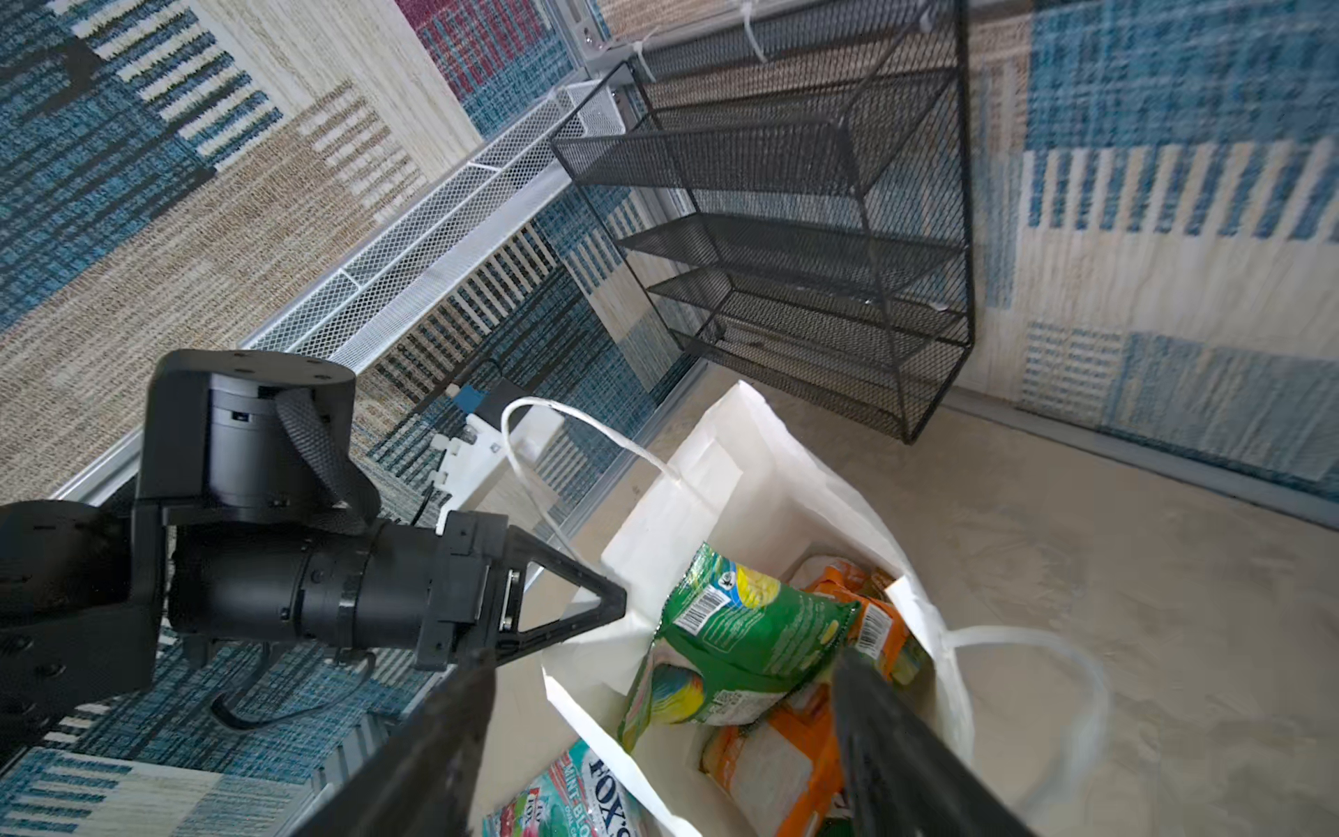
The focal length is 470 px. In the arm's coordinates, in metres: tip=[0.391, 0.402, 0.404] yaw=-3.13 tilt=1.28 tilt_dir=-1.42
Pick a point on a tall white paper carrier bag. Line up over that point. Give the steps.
Tall white paper carrier bag: at (746, 492)
Where the gripper would land: below the image
Error right in the image ≈ -0.015 m
Error up in the image ≈ 0.166 m
Image right, in the arm's axes = (cos(yaw), sin(yaw)) = (cos(-3.13), sin(-3.13)) = (-1.000, -0.012)
Image up, in the arm's axes = (-sin(yaw), cos(yaw)) = (0.012, -1.000)
Move = error right × image right + error up × image up = -0.015 × (-1.000, -0.012) + 0.166 × (0.012, -1.000) = (0.017, -0.166) m
New position = tip + move = (0.391, 0.402) + (0.017, -0.166) = (0.408, 0.236) m
Distance to move = √(0.017² + (-0.166)²) = 0.167 m
Lined up before moving (within 0.02 m)? 0.167 ≥ 0.02, so no
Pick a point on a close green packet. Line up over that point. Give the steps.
Close green packet: at (750, 635)
Where the gripper would land: below the image
Error right in the image ≈ -0.030 m
Error up in the image ≈ 0.084 m
Image right, in the arm's axes = (cos(yaw), sin(yaw)) = (cos(-3.13), sin(-3.13)) = (-1.000, -0.012)
Image up, in the arm's axes = (-sin(yaw), cos(yaw)) = (0.012, -1.000)
Move = error right × image right + error up × image up = -0.030 × (-1.000, -0.012) + 0.084 × (0.012, -1.000) = (0.031, -0.084) m
New position = tip + move = (0.391, 0.402) + (0.031, -0.084) = (0.422, 0.318) m
Distance to move = √(0.031² + (-0.084)²) = 0.090 m
Lined up before moving (within 0.02 m)? 0.090 ≥ 0.02, so no
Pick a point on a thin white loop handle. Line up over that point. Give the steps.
Thin white loop handle: at (1071, 765)
Where the gripper would land: below the image
Error right in the image ≈ 0.138 m
Error up in the image ≈ 0.035 m
Image right, in the arm's axes = (cos(yaw), sin(yaw)) = (cos(-3.13), sin(-3.13)) = (-1.000, -0.012)
Image up, in the arm's axes = (-sin(yaw), cos(yaw)) = (0.012, -1.000)
Move = error right × image right + error up × image up = 0.138 × (-1.000, -0.012) + 0.035 × (0.012, -1.000) = (-0.138, -0.037) m
New position = tip + move = (0.391, 0.402) + (-0.138, -0.037) = (0.253, 0.365) m
Distance to move = √((-0.138)² + (-0.037)²) = 0.143 m
Lined up before moving (within 0.02 m)? 0.143 ≥ 0.02, so no
